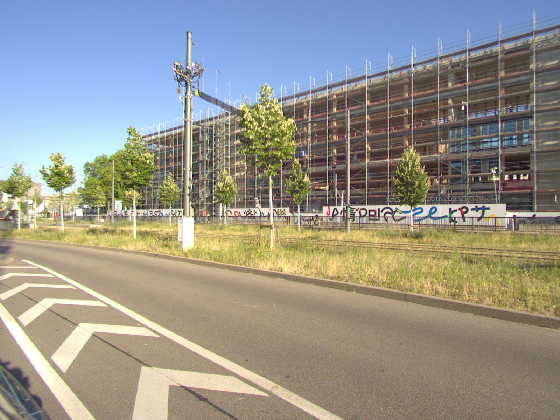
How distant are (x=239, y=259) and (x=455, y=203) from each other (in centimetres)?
3790

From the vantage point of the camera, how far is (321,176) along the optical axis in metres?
58.5

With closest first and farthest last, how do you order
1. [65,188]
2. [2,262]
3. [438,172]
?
[2,262] < [65,188] < [438,172]

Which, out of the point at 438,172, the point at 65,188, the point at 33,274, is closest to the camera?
the point at 33,274

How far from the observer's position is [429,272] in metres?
8.01

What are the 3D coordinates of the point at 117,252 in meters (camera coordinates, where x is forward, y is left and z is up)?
(14.19, 6.57, -1.69)

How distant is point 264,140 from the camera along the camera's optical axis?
1280cm

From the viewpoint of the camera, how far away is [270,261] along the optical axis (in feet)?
31.1

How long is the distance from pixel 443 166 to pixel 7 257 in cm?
4715

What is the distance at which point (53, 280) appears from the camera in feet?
26.7

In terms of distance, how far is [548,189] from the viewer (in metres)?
35.6

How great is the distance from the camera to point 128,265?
1043 cm

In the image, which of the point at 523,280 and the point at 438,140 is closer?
the point at 523,280

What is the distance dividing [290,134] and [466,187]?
115ft

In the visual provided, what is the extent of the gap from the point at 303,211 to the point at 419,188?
31.8 metres

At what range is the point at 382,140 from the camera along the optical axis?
47757 mm

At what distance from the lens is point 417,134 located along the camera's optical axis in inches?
1748

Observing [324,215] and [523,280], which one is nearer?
[523,280]

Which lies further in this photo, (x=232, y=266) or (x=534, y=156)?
(x=534, y=156)

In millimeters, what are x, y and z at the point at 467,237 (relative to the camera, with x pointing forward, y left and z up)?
(19360, -10462, -1467)

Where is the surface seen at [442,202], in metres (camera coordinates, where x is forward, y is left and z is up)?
(42.10, -19.74, 0.84)

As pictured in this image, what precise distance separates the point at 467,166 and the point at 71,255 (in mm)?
40662

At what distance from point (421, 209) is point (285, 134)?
2892 centimetres
